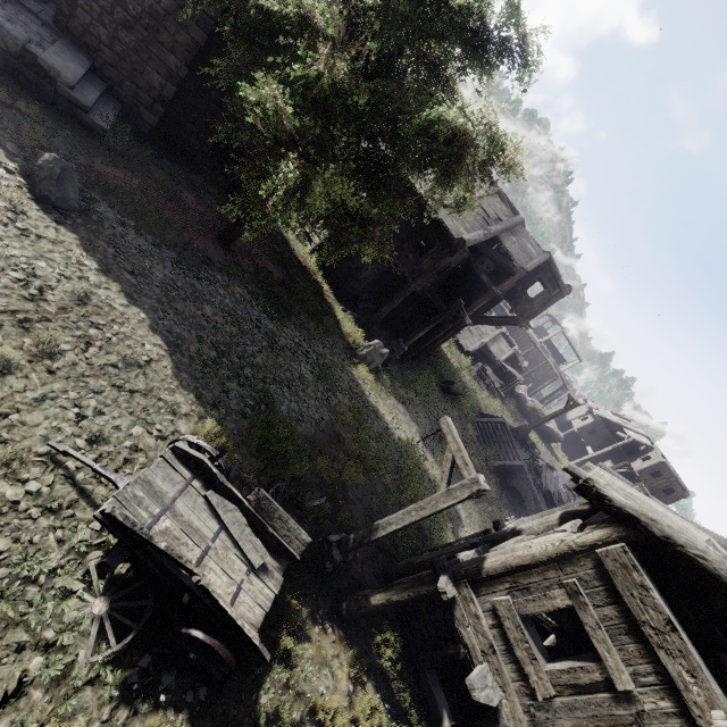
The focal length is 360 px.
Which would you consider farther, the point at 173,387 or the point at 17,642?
the point at 173,387

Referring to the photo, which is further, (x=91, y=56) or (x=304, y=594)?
(x=91, y=56)

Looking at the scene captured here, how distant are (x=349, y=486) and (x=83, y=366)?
7336 mm

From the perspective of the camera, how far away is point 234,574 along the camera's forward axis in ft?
18.9

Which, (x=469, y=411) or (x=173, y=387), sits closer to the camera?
(x=173, y=387)

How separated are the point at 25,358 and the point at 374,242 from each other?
7.07 metres

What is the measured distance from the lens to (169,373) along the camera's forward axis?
26.4ft

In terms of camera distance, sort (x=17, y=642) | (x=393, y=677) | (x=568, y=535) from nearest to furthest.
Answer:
(x=17, y=642) < (x=568, y=535) < (x=393, y=677)

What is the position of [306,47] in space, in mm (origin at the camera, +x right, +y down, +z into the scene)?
(-1036, -5711, 6562)

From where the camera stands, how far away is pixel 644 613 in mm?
5043

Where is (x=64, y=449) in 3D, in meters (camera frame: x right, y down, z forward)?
(-4.36, 1.25, 5.30)

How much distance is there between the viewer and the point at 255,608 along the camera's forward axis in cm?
577

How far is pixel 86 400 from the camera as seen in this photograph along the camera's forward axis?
6.26 meters

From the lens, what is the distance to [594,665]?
529 centimetres

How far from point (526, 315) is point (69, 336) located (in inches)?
810

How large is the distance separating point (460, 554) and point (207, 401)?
653 cm

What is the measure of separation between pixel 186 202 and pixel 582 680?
16.5 m

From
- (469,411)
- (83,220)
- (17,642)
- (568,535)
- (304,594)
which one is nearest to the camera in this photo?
(17,642)

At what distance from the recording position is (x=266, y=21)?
26.6 feet

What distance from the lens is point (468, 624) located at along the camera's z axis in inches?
251

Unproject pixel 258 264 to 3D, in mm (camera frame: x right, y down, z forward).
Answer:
(-4302, -4070, 14883)

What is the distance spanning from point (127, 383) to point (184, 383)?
1.26 metres

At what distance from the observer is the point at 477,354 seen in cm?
3788
